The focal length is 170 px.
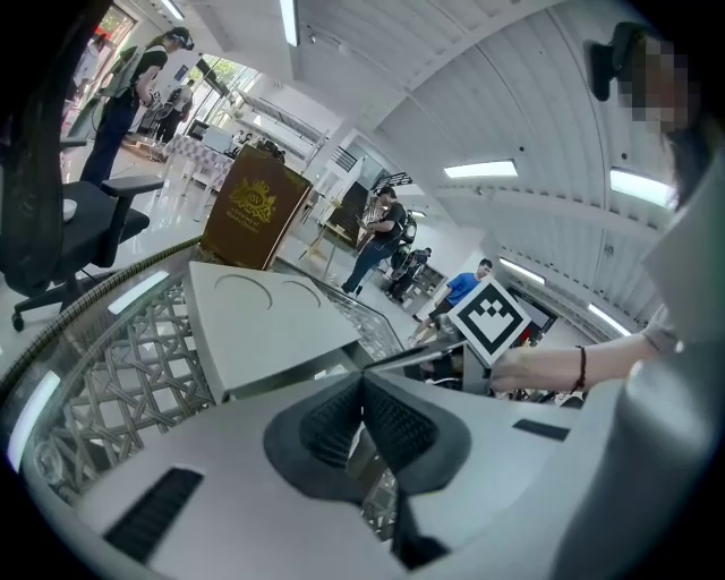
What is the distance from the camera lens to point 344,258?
3930 mm

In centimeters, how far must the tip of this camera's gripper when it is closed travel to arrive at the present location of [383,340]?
41.4

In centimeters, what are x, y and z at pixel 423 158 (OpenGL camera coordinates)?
(122.9, 260.0, -279.2)

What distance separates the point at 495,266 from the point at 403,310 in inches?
111.07

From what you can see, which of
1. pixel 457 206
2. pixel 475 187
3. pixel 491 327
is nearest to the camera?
pixel 491 327

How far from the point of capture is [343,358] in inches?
11.89

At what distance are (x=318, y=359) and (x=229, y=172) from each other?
0.38 m

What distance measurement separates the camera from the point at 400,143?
109.18 inches

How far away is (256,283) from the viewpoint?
239 millimetres

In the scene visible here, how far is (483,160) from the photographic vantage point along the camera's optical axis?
1832 mm

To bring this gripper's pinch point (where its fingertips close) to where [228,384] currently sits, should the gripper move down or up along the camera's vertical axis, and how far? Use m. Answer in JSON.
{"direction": "down", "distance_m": 0.025}

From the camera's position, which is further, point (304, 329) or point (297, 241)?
point (297, 241)

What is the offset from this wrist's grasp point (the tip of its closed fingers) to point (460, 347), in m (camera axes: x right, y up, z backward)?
(0.091, -0.005, -0.041)

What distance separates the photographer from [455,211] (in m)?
3.81

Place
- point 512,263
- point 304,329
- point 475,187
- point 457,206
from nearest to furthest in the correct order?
1. point 304,329
2. point 475,187
3. point 512,263
4. point 457,206

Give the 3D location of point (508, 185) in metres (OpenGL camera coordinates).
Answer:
(2.240, 1.584, -1.882)

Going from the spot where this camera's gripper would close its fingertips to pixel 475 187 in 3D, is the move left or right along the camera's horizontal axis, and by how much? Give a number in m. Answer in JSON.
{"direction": "right", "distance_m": 2.097}

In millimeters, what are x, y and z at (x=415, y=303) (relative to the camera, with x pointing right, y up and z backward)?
(1357, -356, -4166)

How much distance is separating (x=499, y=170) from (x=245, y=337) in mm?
2540

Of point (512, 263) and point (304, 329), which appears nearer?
point (304, 329)

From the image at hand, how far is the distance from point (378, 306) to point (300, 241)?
2095 mm

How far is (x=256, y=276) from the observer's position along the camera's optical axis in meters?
0.25

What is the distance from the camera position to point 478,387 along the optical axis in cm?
13.1

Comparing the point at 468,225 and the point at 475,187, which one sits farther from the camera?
the point at 468,225

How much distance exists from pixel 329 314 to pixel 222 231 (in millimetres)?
273

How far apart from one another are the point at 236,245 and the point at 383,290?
4197 mm

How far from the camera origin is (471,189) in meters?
2.60
